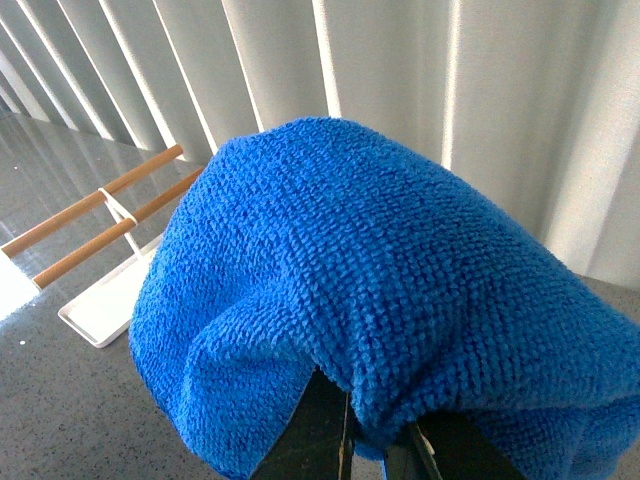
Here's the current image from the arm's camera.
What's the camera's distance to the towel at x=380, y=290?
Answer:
Around 2.7 in.
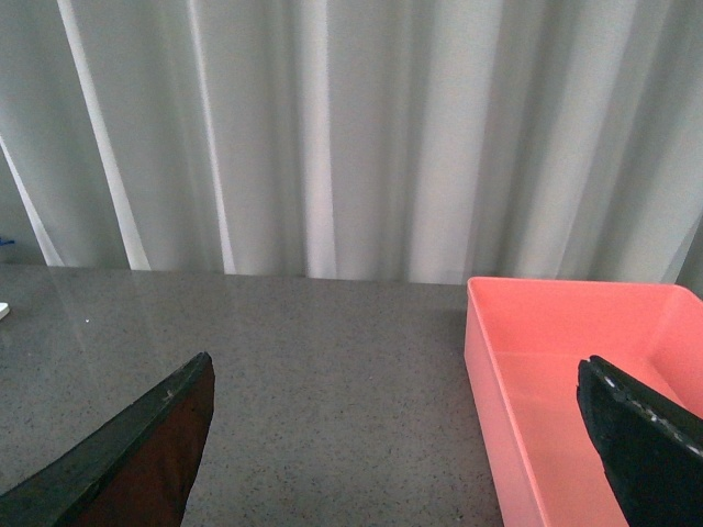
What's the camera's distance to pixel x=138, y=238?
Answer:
Around 27.5 in.
